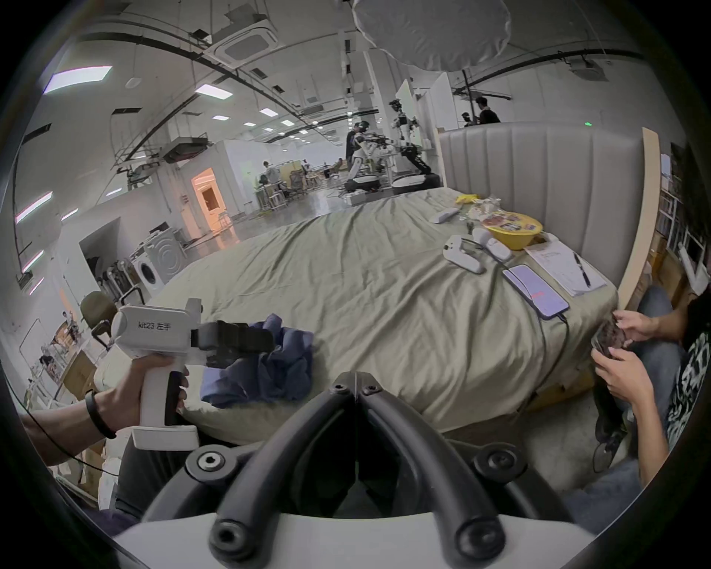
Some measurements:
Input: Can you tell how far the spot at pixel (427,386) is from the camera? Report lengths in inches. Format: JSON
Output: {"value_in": 10.2}
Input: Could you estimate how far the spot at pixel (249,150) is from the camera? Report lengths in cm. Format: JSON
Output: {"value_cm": 589.1}
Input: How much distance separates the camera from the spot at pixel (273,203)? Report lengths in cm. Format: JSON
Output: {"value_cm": 543.0}
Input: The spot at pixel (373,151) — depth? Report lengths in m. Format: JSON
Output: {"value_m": 3.535}
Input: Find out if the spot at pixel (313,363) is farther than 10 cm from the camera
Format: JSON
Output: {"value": true}
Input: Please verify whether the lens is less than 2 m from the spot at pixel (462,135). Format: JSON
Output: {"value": true}
